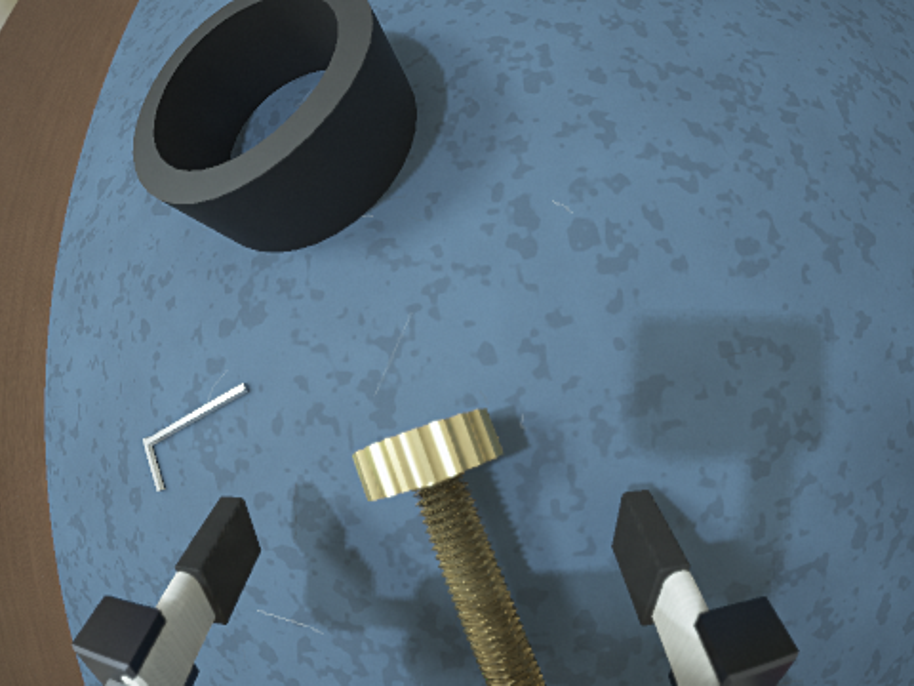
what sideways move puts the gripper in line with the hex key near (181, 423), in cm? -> left 10 centimeters
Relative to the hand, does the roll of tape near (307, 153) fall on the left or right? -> left
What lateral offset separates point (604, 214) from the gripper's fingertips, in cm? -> right 5 centimeters
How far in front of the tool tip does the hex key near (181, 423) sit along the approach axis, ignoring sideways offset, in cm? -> 4 centimeters
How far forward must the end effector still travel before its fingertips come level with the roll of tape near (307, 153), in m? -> 0.03 meters
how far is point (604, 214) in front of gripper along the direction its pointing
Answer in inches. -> 2 inches
